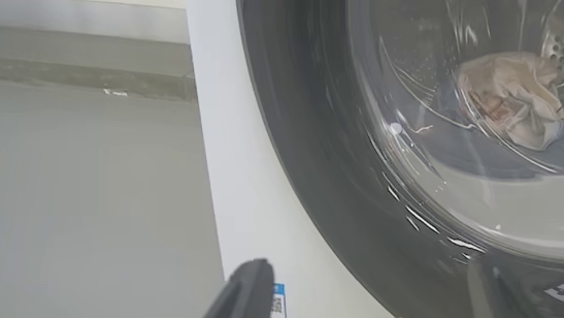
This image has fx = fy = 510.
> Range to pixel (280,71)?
That's 46.4 cm.
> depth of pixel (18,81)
Roughly 139.5 cm.
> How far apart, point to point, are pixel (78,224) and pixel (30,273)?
Around 12.4 cm, point to point.
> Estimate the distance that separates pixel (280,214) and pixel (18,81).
They're about 105.3 cm apart.
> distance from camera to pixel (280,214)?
Around 59.1 cm.
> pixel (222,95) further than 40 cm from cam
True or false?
True.
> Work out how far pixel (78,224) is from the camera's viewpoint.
Somewhere near 89.4 cm.
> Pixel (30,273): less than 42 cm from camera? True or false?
False.
